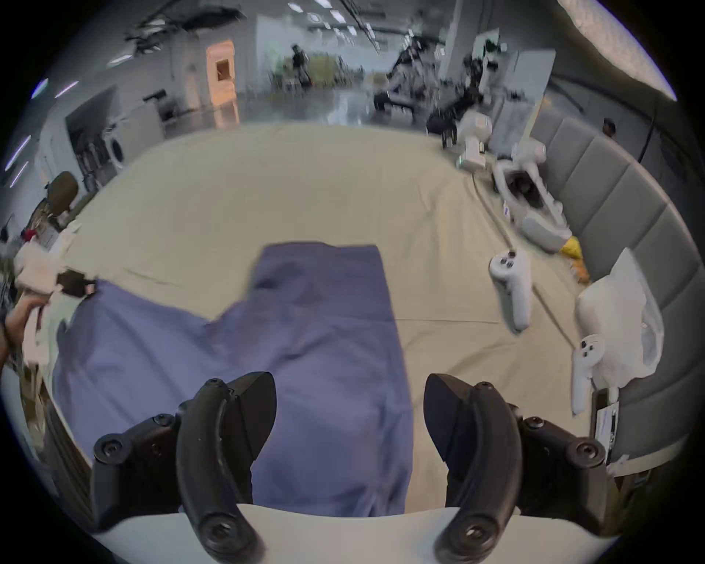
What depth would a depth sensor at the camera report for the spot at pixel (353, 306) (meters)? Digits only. 0.222
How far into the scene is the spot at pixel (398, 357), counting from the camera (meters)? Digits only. 0.195
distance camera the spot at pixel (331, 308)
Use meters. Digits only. 0.219
